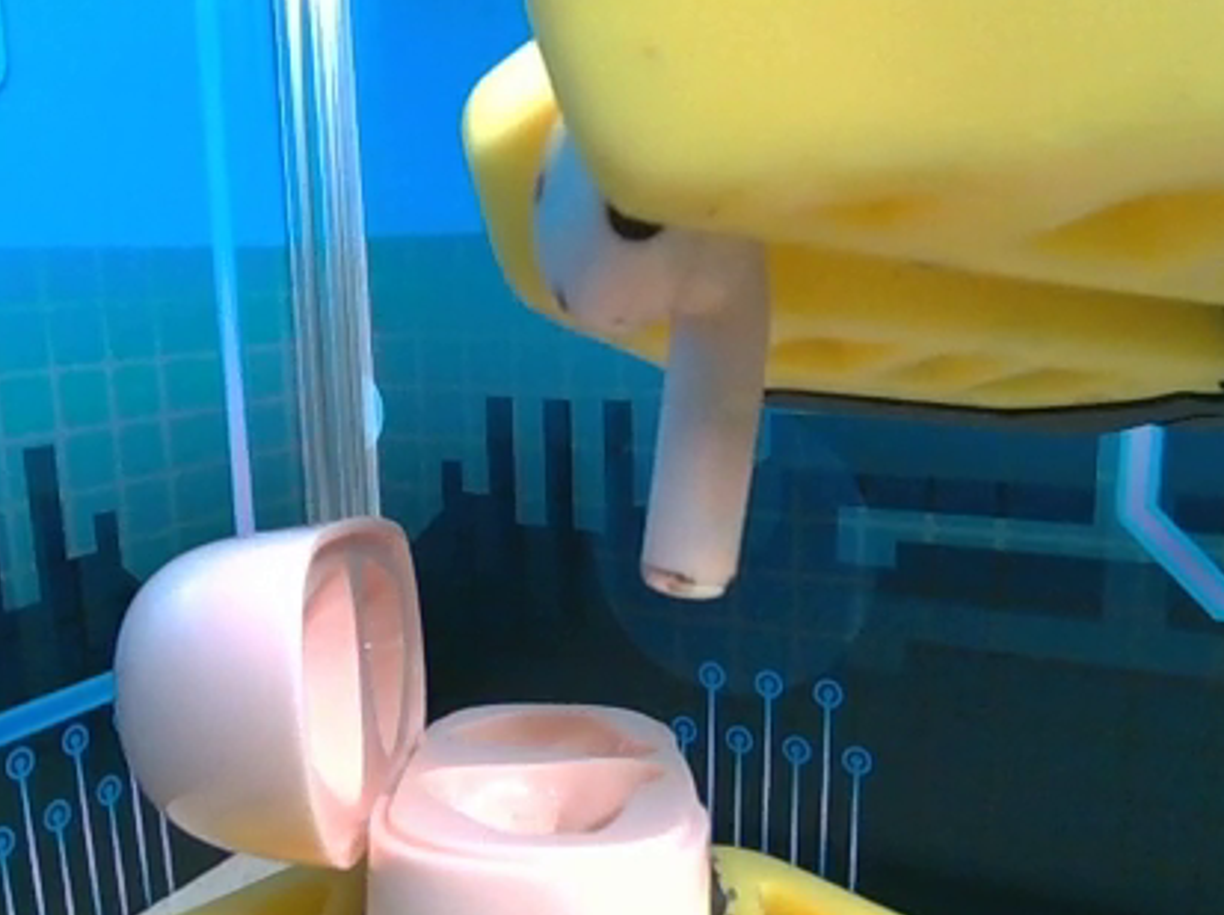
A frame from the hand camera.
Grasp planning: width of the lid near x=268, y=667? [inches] 0.9
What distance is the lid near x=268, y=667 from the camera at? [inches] 2.7
